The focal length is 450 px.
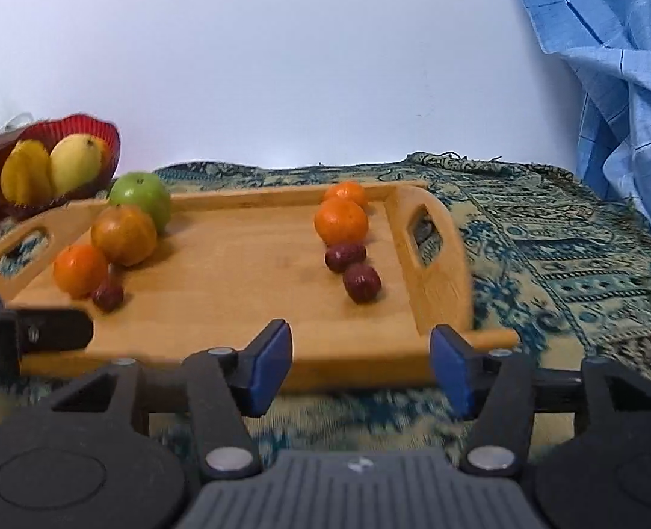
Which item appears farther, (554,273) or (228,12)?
(228,12)

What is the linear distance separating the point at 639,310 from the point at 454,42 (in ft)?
1.866

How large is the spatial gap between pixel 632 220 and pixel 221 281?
0.423m

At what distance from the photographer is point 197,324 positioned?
10.43 inches

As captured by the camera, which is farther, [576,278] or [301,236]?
[301,236]

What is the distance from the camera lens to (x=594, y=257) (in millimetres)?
320

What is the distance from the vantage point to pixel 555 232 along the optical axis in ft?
1.219

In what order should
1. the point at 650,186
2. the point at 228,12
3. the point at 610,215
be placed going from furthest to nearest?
1. the point at 228,12
2. the point at 650,186
3. the point at 610,215

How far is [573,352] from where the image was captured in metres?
0.221

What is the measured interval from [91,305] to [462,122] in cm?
64.2

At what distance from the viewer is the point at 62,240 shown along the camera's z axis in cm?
37.8

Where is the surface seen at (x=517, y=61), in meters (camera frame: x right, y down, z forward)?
(0.325, -0.343, 0.656)

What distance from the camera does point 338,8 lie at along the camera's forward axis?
64.2 centimetres

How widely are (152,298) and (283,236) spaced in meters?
0.123

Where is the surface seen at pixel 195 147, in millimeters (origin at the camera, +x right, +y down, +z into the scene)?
(-233, -204, 756)

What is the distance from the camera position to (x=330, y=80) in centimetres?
69.5

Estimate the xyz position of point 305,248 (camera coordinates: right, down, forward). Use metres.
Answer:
(-0.015, -0.012, 0.346)

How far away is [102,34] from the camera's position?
67.1 centimetres

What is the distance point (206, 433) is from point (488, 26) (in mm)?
763

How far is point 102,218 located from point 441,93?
1.907 ft

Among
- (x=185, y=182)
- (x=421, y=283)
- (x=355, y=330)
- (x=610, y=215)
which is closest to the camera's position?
(x=355, y=330)

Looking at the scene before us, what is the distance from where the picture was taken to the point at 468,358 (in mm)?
96

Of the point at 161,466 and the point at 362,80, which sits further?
the point at 362,80
